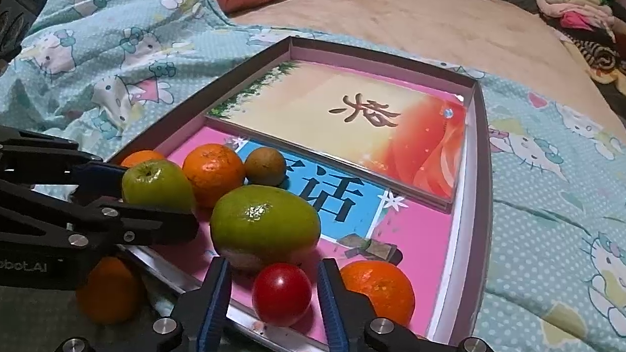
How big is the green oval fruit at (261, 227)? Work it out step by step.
Actual size ≈ 5.2 cm
Edge pixels: (210, 227), (320, 227)
Apparent size = 320 - 210 = 110 px
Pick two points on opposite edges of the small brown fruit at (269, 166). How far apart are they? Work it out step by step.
Actual size ≈ 2.7 cm
Edge pixels: (244, 163), (286, 169)
Apparent size = √((286 - 244)² + (169 - 163)²) = 42 px
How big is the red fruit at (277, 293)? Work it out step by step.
Actual size ≈ 2.6 cm
Edge pixels: (252, 289), (310, 300)
Apparent size = √((310 - 252)² + (300 - 289)²) = 59 px
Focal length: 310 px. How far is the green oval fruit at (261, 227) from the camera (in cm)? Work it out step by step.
Distance = focal length × actual size / apparent size = 310 × 5.2 / 110 = 14.7 cm
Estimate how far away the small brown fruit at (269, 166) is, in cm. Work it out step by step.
Distance = focal length × actual size / apparent size = 310 × 2.7 / 42 = 19.9 cm
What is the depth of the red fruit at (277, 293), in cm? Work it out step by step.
Distance = focal length × actual size / apparent size = 310 × 2.6 / 59 = 13.7 cm
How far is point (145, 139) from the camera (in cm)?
21.4
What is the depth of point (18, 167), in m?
0.125
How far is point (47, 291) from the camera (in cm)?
14.7
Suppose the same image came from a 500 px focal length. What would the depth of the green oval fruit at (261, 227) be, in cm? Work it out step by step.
Distance = focal length × actual size / apparent size = 500 × 5.2 / 110 = 23.6 cm
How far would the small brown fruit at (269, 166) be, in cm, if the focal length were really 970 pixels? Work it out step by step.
Distance = focal length × actual size / apparent size = 970 × 2.7 / 42 = 62.4 cm
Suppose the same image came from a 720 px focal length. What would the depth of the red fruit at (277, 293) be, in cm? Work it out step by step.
Distance = focal length × actual size / apparent size = 720 × 2.6 / 59 = 31.7 cm
